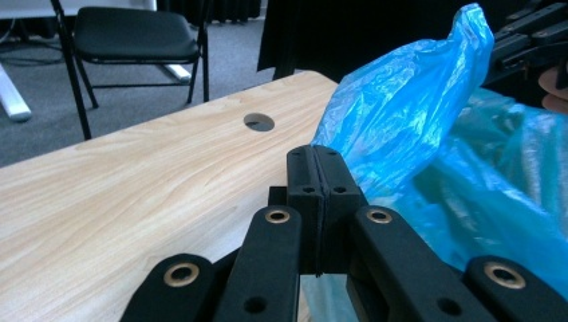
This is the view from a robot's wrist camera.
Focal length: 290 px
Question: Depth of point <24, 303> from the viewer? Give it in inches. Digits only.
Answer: 8.8

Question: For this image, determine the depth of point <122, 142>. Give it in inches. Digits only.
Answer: 14.5

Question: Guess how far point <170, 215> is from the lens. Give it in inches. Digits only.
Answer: 12.1

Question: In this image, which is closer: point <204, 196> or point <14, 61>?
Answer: point <204, 196>

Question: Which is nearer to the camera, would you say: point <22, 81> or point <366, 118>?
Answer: point <366, 118>

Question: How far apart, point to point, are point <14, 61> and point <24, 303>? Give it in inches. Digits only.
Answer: 69.6

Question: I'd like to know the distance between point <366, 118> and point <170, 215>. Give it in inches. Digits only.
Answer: 9.4

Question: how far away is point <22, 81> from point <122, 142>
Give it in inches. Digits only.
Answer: 57.1

